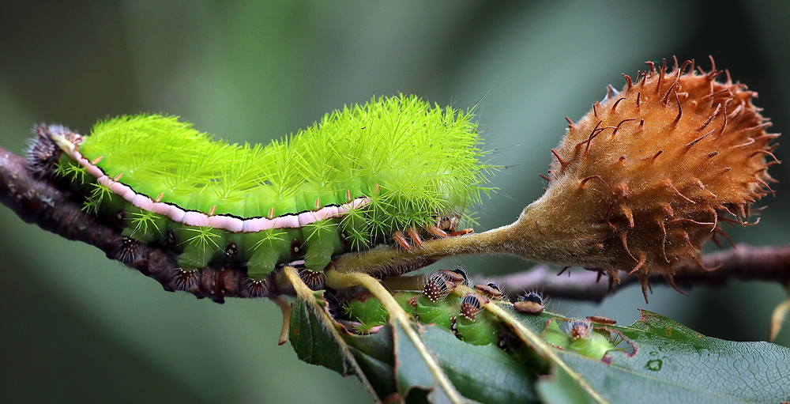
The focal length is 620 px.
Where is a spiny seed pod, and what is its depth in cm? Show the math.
Pixel: (650, 175)
Opposite edges: (524, 256), (754, 107)
Size in pixels = sqrt((754 - 524)^2 + (256 - 107)^2) = 274 px
Real size: about 2.6 cm
Distance from the camera = focal length * real size / size in pixels = 620 * 2.6 / 274 = 5.9 cm
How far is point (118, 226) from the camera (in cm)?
7.6
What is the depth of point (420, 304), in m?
0.06
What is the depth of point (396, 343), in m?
0.06
